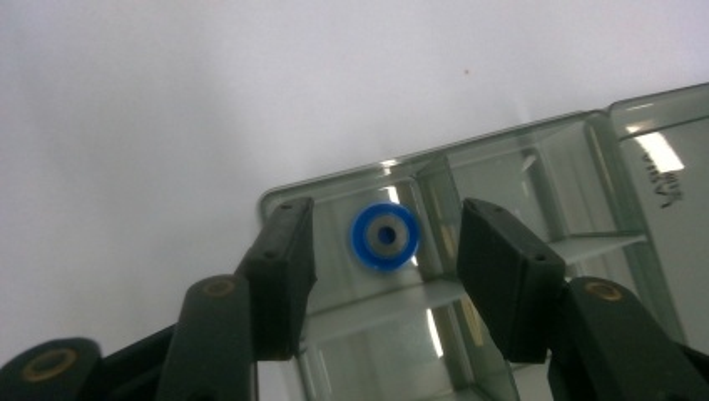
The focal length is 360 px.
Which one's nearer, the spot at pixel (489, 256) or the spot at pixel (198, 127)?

the spot at pixel (489, 256)

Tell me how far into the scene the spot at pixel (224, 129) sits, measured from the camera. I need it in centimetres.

16 centimeters

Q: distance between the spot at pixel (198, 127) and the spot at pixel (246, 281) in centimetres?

11 centimeters

